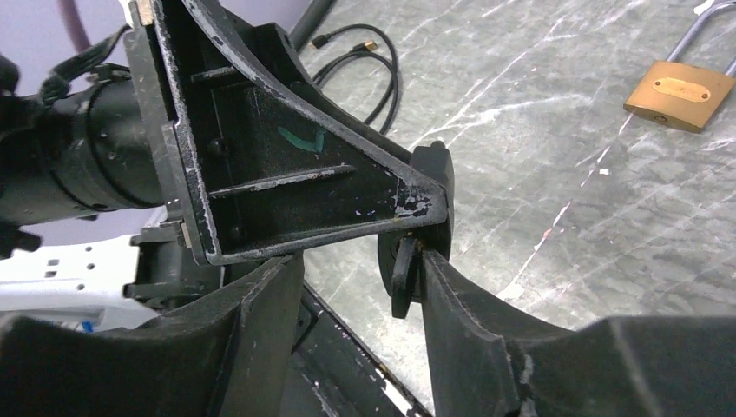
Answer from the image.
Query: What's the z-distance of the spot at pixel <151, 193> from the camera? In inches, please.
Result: It's about 6.4 in away.
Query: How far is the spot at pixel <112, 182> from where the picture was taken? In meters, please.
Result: Somewhere near 0.156 m.
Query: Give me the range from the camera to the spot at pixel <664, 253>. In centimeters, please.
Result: The spot at pixel <664, 253> sits about 27.8 cm away.
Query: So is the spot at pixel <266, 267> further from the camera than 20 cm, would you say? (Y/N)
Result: N
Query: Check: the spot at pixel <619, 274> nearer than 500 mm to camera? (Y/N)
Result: Y
